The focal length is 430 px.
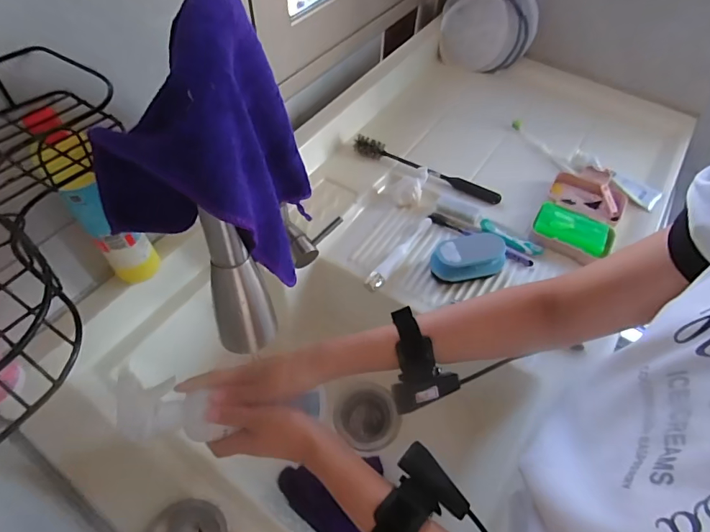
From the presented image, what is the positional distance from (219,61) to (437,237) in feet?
1.648

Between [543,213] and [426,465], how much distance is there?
0.473 meters

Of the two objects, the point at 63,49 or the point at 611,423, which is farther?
the point at 63,49

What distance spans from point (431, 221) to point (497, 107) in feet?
1.146

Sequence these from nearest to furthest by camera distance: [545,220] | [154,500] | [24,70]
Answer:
1. [24,70]
2. [154,500]
3. [545,220]

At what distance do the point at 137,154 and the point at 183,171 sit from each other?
3.7 cm

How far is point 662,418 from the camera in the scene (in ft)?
0.788

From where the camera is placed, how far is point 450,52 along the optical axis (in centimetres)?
98.3

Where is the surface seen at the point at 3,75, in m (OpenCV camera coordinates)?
(-0.315, -0.171, 0.384)

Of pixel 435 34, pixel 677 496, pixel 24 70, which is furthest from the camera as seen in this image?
pixel 435 34

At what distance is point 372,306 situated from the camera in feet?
2.443

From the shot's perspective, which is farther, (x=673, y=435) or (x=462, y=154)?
(x=462, y=154)

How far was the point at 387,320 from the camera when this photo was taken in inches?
29.83

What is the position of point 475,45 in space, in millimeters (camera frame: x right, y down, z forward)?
(274, -499, 970)

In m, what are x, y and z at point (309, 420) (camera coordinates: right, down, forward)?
(-0.044, 0.149, 0.413)

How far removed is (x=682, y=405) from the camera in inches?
9.18

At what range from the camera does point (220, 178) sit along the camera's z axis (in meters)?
0.276

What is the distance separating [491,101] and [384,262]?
0.486 meters

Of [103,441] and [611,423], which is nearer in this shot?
[611,423]

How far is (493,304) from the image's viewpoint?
415 mm

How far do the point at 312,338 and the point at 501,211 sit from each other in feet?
1.291

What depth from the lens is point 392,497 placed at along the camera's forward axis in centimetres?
37.3

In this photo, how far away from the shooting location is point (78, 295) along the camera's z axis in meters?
0.564
